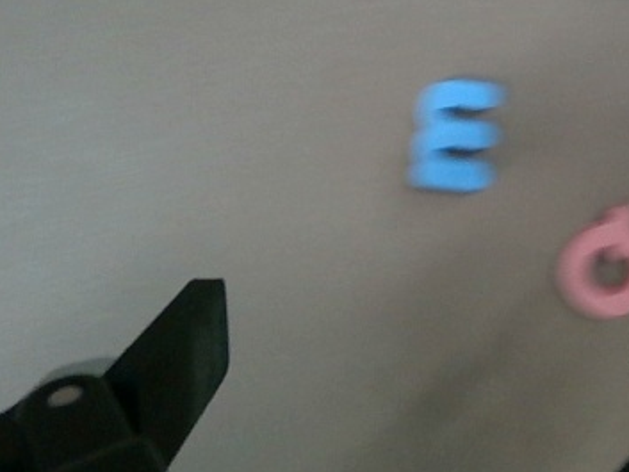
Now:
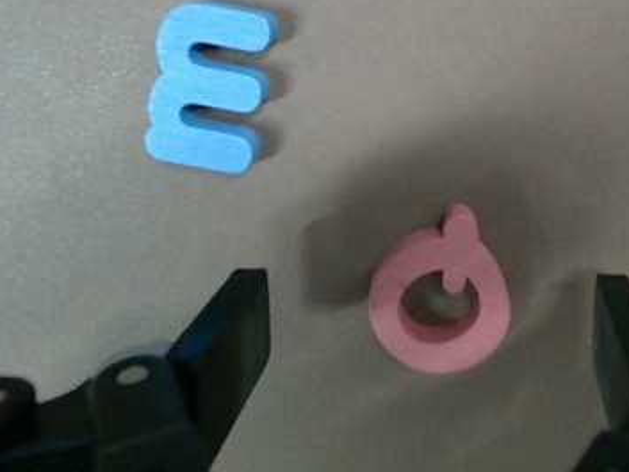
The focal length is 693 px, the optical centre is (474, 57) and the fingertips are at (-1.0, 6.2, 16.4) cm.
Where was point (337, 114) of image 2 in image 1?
[535, 149]
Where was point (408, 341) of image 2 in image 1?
[589, 295]
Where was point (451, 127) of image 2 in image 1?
[609, 153]
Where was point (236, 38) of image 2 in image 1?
[474, 102]
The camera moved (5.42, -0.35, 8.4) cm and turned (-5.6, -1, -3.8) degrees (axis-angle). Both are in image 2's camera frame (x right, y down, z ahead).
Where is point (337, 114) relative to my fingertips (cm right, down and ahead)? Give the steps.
Same point in image 1: (535, 149)
Lens distortion: small
Without the rotation = (535, 149) rotated by (5.6, 1, 3.8) degrees = (543, 85)
Shift in x = 543 - 337 = 206 px
Pixels from centre = 543 - 474 = 69 px
Depth = (focal length × move right - pixels from centre × move ahead) / shift = (693 × 5.42 - 69 × 8.4) / 206 = (3756.06 - 579.6) / 206 = 3176.46 / 206 = 15.4 cm
Right of the camera = (x - centre x) × depth / focal length = (337 - 474) × 15.4 / 693 = -3.0 cm
Down from the camera = (y - centre y) × depth / focal length = (114 - 57) × 15.4 / 693 = 1.3 cm
Offset = (right, down, depth) - fingertips = (-3.0, 1.3, 15.4) - (-1.0, 6.2, 16.4) = (-2.0, -4.9, -1.0) cm
If I closed now, would that point be between the fingertips? no
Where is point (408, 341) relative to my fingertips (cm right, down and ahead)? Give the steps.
Same point in image 1: (589, 295)
Lens distortion: small
Without the rotation = (589, 295) rotated by (5.6, 1, 3.8) degrees = (585, 229)
Shift in x = 585 - 408 = 177 px
Pixels from centre = 585 - 474 = 111 px
Depth = (focal length × move right - pixels from centre × move ahead) / shift = (693 × 5.42 - 111 × 8.4) / 177 = (3756.06 - 932.4) / 177 = 2823.66 / 177 = 16.0 cm
Right of the camera = (x - centre x) × depth / focal length = (408 - 474) × 16.0 / 693 = -1.5 cm
Down from the camera = (y - centre y) × depth / focal length = (341 - 57) × 16.0 / 693 = 6.6 cm
Offset = (right, down, depth) - fingertips = (-1.5, 6.6, 16.0) - (-1.0, 6.2, 16.4) = (-0.5, 0.4, -0.4) cm
If I closed now, would that point be between the fingertips? yes
